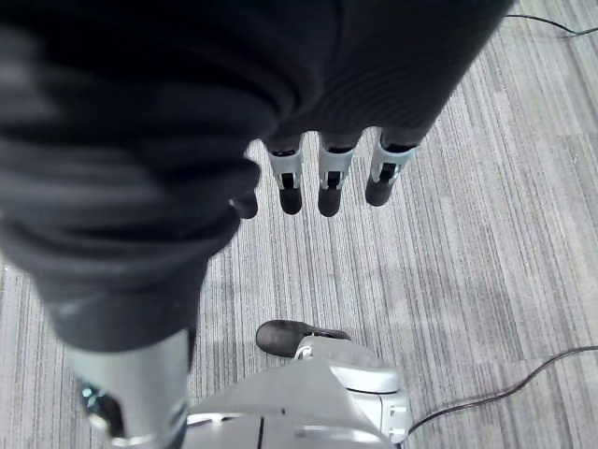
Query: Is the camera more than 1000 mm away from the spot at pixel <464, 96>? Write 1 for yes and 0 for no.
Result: 0
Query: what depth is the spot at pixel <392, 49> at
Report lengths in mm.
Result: 68 mm.
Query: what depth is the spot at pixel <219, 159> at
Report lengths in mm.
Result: 65 mm.
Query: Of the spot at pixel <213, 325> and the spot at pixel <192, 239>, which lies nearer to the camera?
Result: The spot at pixel <192, 239>.
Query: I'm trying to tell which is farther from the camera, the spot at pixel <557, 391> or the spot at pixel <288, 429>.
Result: The spot at pixel <557, 391>.
